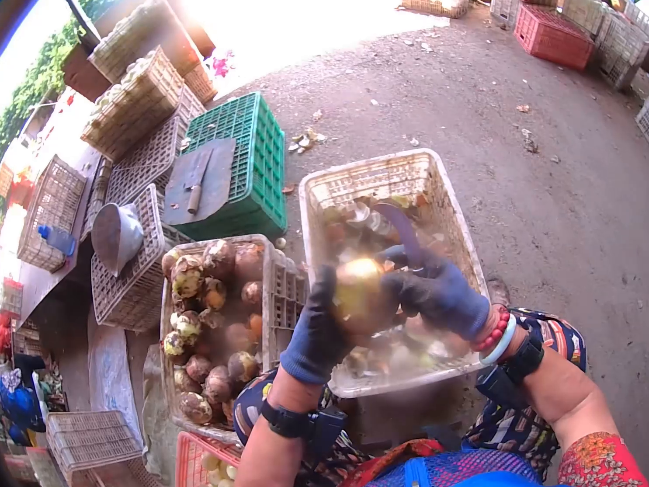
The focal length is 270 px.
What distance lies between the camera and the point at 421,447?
329mm

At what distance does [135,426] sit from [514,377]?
1.528 metres

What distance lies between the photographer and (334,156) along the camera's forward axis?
103.5cm

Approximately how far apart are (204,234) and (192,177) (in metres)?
0.232

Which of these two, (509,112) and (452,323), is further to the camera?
(509,112)

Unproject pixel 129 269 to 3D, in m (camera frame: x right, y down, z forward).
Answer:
(-0.674, 0.077, 0.743)

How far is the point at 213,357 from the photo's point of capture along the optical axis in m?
0.627

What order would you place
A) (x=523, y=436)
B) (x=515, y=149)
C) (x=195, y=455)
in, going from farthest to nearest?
(x=515, y=149)
(x=195, y=455)
(x=523, y=436)

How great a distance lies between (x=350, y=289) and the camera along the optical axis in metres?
0.292

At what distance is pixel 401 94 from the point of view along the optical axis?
1.088 metres

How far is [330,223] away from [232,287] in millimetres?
325

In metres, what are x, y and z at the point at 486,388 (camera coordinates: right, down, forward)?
(0.175, 0.160, 0.225)

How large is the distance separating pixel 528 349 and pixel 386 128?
100.7 centimetres

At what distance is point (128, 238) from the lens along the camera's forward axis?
682 millimetres

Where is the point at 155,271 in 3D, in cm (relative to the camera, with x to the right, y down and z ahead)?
(-57.0, 8.2, 76.8)

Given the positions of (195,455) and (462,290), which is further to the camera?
(195,455)

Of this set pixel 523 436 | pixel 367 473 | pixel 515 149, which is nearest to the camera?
pixel 523 436

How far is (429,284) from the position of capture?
269 millimetres

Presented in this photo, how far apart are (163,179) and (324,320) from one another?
95.1 cm

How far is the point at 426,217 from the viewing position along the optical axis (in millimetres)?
763

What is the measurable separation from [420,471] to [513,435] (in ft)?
0.551

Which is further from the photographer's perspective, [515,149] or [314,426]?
[515,149]

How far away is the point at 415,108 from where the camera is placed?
1.038m
